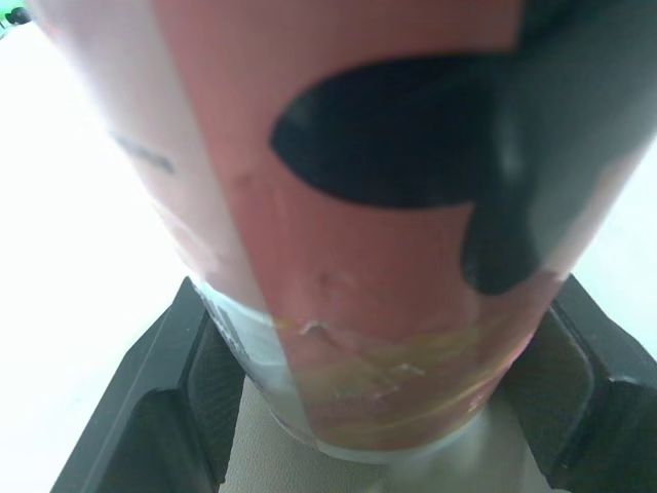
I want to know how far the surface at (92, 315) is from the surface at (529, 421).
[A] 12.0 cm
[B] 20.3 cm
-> [A] 12.0 cm
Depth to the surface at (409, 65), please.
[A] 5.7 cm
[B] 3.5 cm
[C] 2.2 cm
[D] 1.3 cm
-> [B] 3.5 cm
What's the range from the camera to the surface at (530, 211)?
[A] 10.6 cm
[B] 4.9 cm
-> [B] 4.9 cm
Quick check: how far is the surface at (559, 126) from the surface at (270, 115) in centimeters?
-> 3.1 cm
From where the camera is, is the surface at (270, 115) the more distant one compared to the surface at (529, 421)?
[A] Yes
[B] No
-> [B] No
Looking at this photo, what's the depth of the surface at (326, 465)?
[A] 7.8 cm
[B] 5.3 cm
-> [A] 7.8 cm
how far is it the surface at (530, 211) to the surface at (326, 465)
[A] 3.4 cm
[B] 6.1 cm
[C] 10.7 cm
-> [B] 6.1 cm
